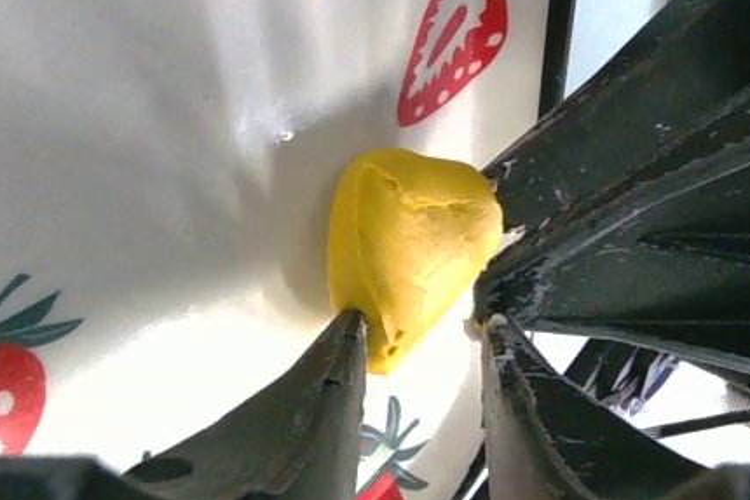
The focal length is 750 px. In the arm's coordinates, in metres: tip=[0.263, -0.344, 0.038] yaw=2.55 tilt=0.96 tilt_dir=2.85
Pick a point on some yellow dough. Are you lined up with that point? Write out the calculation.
Yellow dough: at (407, 241)
Where the gripper would land if lowered straight down: (415, 323)
Gap right in the picture: about 0.004 m
Gap up in the picture: about 0.016 m
Picture right, in the arm's axes = (cos(yaw), sin(yaw)) = (cos(2.55), sin(2.55)) = (-0.830, 0.558)
Picture up, in the arm's axes = (-sin(yaw), cos(yaw)) = (-0.558, -0.830)
Move = gap right * picture right + gap up * picture up = 0.004 * (-0.830, 0.558) + 0.016 * (-0.558, -0.830) = (-0.012, -0.011) m
New position = tip + move = (0.263, -0.344) + (-0.012, -0.011) = (0.251, -0.355) m
Distance to move = sqrt((-0.012)^2 + (-0.011)^2) = 0.016 m
Lined up (within 0.02 m)? 0.016 < 0.02, so yes
